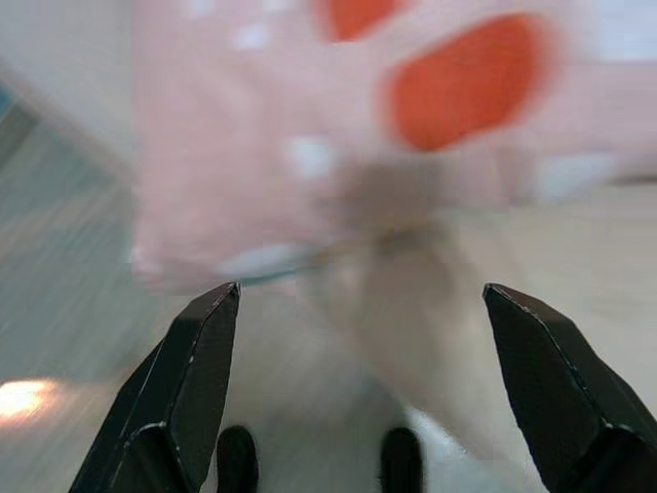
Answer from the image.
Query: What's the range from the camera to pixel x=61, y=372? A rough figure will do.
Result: 85 cm
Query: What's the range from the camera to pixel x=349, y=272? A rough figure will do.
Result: 29 cm
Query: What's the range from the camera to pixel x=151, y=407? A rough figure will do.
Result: 7 cm
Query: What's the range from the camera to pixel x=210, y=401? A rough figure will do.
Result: 9 cm
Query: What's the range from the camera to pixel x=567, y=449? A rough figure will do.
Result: 8 cm
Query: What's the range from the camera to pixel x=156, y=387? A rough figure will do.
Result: 7 cm
